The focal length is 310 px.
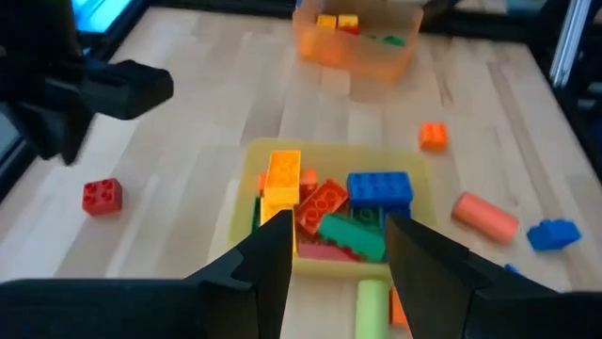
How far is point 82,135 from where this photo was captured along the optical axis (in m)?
0.244

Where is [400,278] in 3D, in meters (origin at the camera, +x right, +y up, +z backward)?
(0.029, -0.031, -0.090)

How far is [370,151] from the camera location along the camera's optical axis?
323 millimetres

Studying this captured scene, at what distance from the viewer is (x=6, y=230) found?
1.036 feet

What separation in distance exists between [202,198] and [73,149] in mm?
136

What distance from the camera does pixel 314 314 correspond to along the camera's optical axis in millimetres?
286

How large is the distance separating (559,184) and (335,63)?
35.0cm

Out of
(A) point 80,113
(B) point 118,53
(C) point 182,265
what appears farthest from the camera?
(B) point 118,53

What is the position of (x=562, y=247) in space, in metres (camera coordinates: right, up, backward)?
(0.275, -0.079, -0.321)

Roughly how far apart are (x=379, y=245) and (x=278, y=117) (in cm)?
23.7

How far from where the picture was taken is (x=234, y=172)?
0.371 meters

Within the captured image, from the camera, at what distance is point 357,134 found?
417 mm

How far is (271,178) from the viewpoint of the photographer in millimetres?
289

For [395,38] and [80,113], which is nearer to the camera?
[80,113]

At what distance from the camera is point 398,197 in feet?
1.008

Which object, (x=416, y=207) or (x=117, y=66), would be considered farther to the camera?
(x=416, y=207)

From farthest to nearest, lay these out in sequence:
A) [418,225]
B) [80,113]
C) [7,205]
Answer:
[7,205], [80,113], [418,225]

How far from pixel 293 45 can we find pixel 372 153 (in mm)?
296

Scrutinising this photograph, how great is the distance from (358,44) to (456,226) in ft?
0.927

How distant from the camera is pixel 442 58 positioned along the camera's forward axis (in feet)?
1.717

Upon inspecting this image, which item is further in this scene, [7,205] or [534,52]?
[534,52]

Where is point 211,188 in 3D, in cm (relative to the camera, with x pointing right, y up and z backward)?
(-10.9, -1.9, -35.7)

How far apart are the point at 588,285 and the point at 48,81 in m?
0.511
